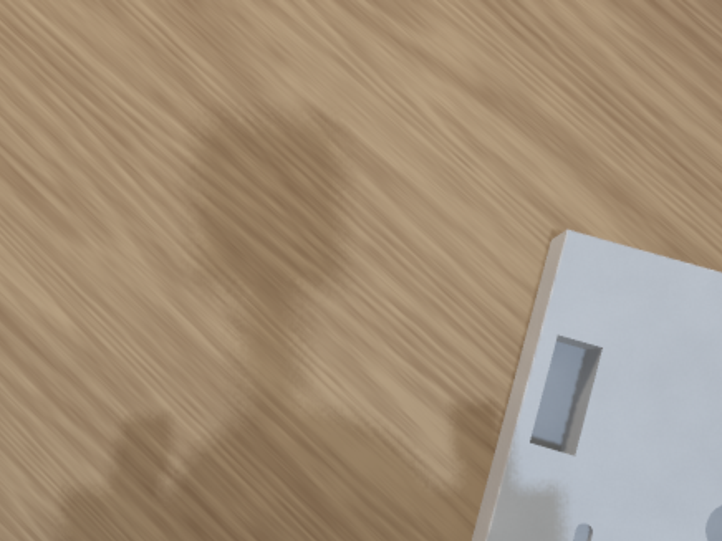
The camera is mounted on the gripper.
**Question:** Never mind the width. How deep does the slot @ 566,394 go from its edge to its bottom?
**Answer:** 1.5 cm

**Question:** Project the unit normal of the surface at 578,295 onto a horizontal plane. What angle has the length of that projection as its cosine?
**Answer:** 90°

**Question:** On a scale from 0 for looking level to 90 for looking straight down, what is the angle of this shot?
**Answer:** 81°

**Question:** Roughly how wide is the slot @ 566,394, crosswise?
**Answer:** 1.4 cm

